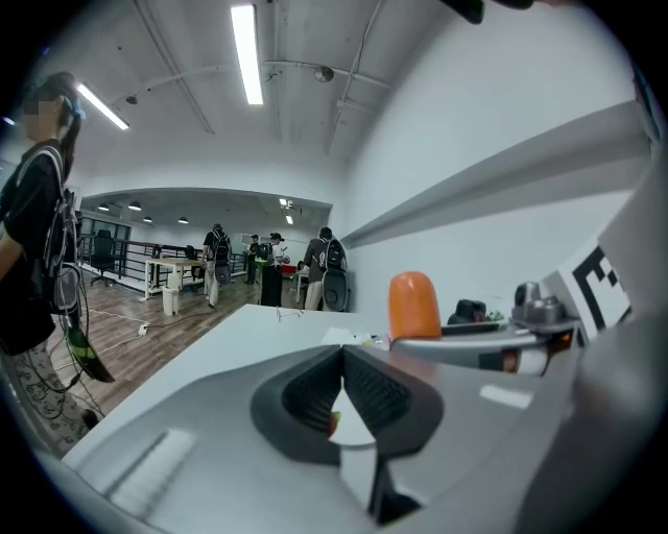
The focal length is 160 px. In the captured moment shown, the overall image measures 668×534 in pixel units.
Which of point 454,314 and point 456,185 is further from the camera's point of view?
point 456,185

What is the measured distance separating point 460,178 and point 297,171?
260.5cm

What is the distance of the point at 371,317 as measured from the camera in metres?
0.86

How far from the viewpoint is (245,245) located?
13.769ft

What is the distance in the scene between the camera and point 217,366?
288 millimetres

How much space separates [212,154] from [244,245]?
260.3 cm

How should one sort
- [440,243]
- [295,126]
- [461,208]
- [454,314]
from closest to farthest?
1. [454,314]
2. [461,208]
3. [440,243]
4. [295,126]

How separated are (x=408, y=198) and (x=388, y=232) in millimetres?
570

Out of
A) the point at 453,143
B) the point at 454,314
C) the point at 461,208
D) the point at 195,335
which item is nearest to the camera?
the point at 454,314

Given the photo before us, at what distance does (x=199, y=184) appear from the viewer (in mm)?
2032

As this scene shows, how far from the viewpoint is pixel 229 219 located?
4.01m

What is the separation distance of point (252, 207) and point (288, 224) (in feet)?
4.03

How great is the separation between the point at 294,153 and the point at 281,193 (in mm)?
832

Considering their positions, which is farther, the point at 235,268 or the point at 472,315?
the point at 235,268

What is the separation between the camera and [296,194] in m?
2.49

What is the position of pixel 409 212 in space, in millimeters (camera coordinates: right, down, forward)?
(572, -430, 1130)

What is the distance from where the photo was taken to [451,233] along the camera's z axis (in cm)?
77.8

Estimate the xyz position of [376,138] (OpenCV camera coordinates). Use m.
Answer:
(0.461, -1.497, 1.495)

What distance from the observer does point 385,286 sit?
141.0cm

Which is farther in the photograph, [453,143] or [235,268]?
[235,268]

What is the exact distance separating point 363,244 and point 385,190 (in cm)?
88.2

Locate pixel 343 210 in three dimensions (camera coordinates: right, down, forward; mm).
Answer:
(127, -965, 2568)

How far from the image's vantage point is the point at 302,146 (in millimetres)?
2461
